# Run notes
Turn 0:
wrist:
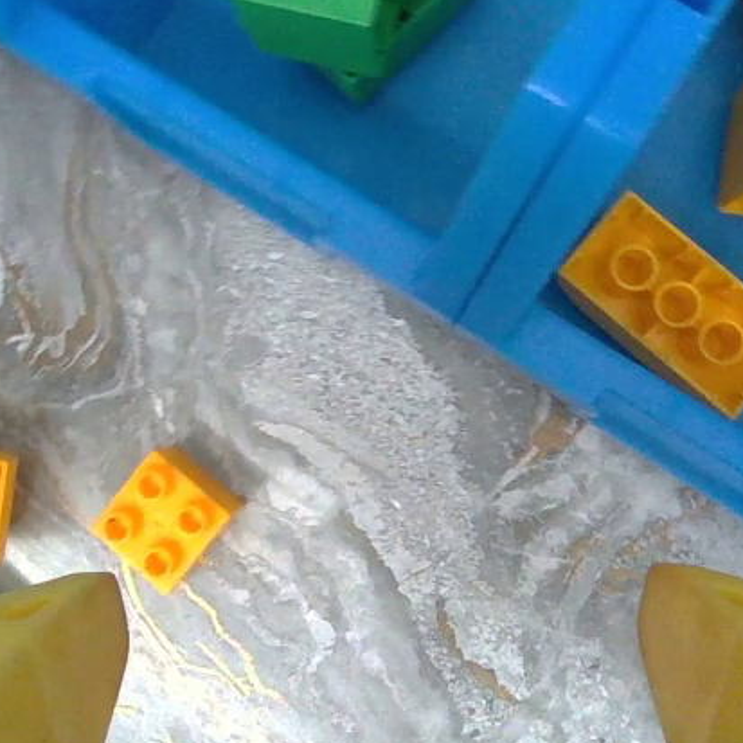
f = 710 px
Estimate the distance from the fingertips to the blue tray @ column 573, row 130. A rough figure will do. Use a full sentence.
The distance separating the blue tray @ column 573, row 130 from the fingertips is 8 centimetres.
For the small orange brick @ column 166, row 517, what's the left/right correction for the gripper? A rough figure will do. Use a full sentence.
To line the gripper up with the small orange brick @ column 166, row 517, it needs to move 6 centimetres left.
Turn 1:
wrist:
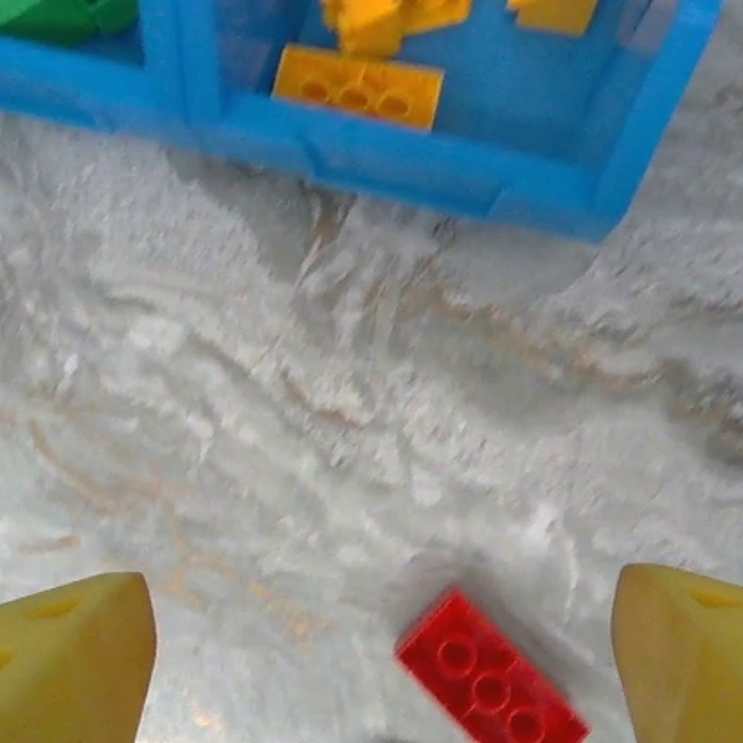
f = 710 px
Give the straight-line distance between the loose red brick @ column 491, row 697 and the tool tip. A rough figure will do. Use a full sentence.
Measured at the fingertips, my distance to the loose red brick @ column 491, row 697 is 18 centimetres.
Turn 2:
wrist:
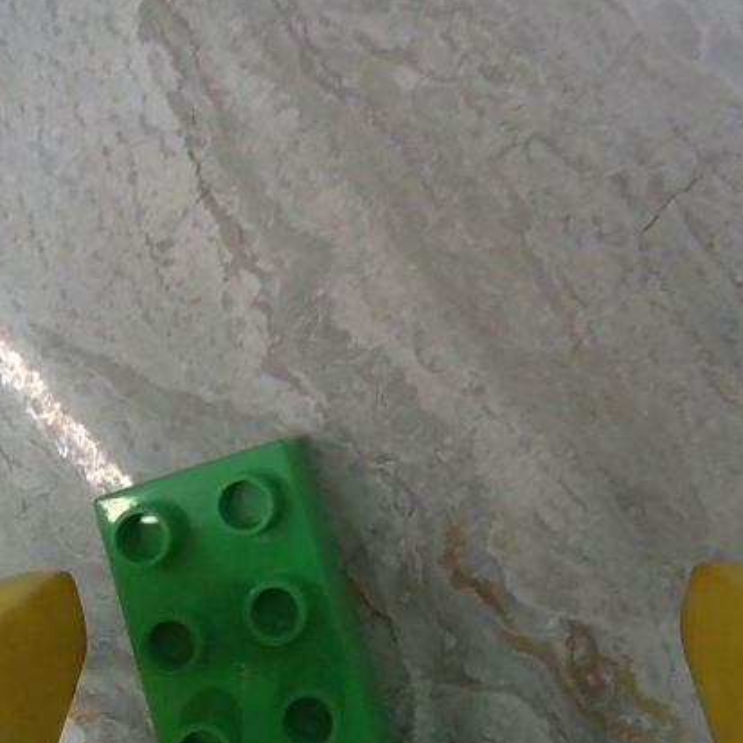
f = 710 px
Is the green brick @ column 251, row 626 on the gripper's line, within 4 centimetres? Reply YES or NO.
YES
